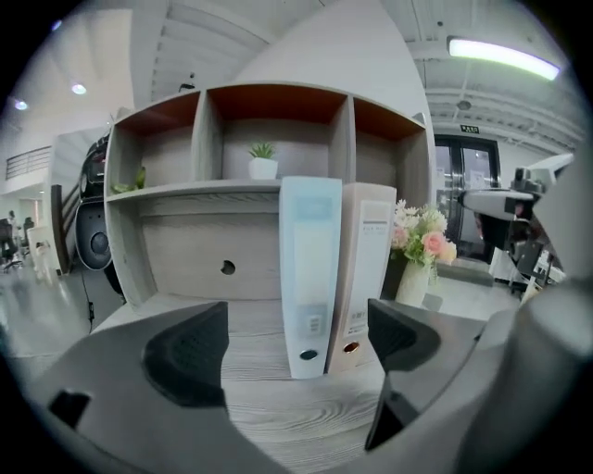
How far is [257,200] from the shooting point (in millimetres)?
349

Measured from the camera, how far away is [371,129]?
0.34m

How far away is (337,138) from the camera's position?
293 millimetres

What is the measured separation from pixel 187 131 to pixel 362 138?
0.53 m

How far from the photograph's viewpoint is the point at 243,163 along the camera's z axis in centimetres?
33.7

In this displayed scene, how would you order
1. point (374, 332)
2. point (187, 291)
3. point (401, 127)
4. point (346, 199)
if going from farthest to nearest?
point (187, 291)
point (401, 127)
point (346, 199)
point (374, 332)

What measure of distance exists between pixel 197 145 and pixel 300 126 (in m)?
0.27

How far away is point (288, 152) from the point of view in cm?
34.8

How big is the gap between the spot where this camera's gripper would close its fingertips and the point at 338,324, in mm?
104

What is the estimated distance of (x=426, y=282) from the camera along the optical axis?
0.25 meters

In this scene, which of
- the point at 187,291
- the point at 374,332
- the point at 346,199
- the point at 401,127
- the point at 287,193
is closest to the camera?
the point at 374,332

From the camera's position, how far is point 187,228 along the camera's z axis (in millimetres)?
345

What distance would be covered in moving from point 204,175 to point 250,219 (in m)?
0.16

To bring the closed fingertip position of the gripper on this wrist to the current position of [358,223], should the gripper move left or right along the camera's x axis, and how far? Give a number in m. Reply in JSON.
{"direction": "right", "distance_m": 0.055}

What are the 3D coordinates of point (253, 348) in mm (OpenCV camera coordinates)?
(-100, 248, 249)

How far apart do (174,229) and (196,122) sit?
30.5 cm

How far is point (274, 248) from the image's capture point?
1.298 ft

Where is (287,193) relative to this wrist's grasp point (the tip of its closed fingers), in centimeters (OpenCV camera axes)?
(-1.8, -9.2, 1.5)

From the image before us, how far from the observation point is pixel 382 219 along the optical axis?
0.15 meters

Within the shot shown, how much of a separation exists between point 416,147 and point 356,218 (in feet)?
1.35

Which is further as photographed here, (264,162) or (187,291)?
(187,291)

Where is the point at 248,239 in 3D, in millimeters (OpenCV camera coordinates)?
(-141, 10, 380)

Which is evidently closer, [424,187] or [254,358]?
[254,358]

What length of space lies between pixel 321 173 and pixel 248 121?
25.2 centimetres

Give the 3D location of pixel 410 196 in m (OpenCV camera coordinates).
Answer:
(0.344, -0.121, 0.359)

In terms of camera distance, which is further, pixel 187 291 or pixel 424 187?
pixel 187 291

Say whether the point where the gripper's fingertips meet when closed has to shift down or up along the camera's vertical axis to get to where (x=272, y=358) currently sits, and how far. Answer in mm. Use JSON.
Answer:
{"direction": "down", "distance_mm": 198}
